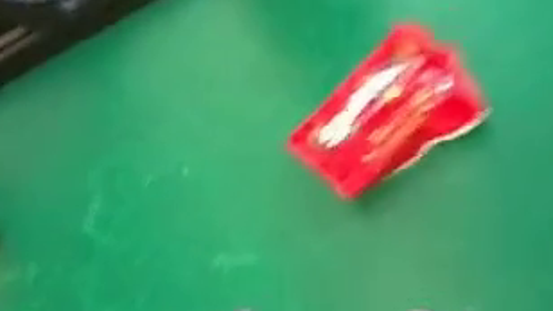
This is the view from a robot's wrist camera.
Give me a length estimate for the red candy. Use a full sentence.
Taking its longest dimension, the red candy measures about 7.9 cm.
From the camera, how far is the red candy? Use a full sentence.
In camera coordinates, the red candy has a depth of 25.7 cm.
